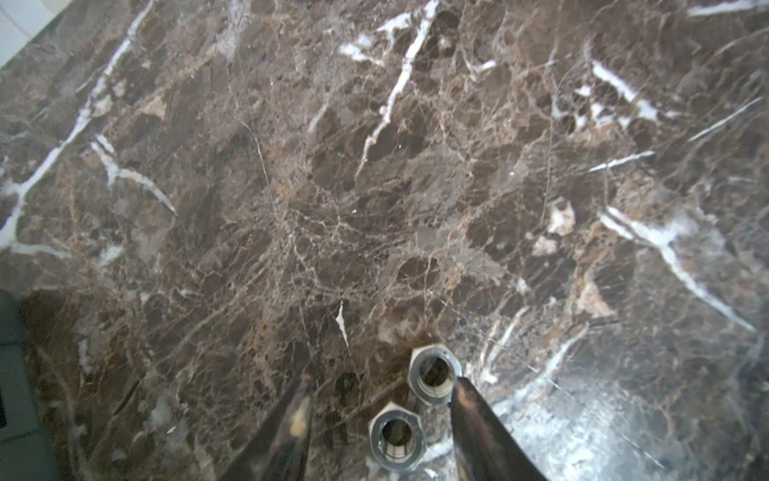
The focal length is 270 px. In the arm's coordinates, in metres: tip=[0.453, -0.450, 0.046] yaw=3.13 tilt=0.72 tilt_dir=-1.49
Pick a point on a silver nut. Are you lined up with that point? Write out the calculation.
Silver nut: at (433, 368)
Where the gripper would land if lowered straight down: (386, 375)
Offset right in the picture ≈ 0.021 m
Offset up in the picture ≈ 0.003 m
Picture right, in the arm's axes = (cos(yaw), sin(yaw)) = (cos(3.13), sin(3.13)) = (-1.000, 0.012)
Picture up, in the arm's axes = (-sin(yaw), cos(yaw)) = (-0.012, -1.000)
Move = offset right · picture right + offset up · picture up = 0.021 · (-1.000, 0.012) + 0.003 · (-0.012, -1.000) = (-0.021, -0.003) m
Goal = tip + move = (0.453, -0.450) + (-0.021, -0.003) = (0.432, -0.453) m
Length of the move = √((-0.021)² + (-0.003)²) = 0.021 m
Lined up (within 0.02 m)? 0.021 ≥ 0.02, so no
